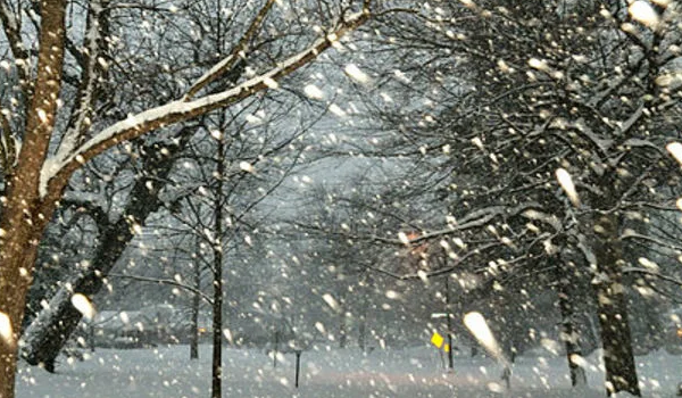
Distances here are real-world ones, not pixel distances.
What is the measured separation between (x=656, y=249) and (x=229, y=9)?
942 centimetres

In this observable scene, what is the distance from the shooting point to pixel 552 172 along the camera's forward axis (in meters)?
11.6

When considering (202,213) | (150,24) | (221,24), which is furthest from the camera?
(202,213)

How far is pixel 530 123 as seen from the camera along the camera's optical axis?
11091mm

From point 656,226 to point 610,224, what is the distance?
2575mm

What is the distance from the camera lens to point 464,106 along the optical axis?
11.7m

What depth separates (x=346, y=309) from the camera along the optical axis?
6347 centimetres

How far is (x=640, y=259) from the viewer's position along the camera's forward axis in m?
15.0

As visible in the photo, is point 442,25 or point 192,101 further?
point 442,25

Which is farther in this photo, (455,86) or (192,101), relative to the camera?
(455,86)

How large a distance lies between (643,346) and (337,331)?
135 ft

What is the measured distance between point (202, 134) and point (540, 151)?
25.0ft

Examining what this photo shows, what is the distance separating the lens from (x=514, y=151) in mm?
11182

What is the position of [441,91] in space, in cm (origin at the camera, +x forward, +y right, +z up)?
(1275, 204, 227)

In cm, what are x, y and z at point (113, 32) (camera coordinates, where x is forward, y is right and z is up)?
(942, -381, 277)

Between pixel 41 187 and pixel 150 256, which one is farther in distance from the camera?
pixel 150 256

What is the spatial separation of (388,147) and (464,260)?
2563 millimetres

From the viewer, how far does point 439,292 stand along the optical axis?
3573 cm

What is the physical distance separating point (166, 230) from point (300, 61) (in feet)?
23.4

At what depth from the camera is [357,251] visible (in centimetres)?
1231

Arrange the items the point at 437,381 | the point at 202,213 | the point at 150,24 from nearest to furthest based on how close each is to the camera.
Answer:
the point at 150,24, the point at 202,213, the point at 437,381

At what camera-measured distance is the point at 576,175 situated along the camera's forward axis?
11.4 meters

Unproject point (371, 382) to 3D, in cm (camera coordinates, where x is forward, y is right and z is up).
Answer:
(1925, 81, -562)
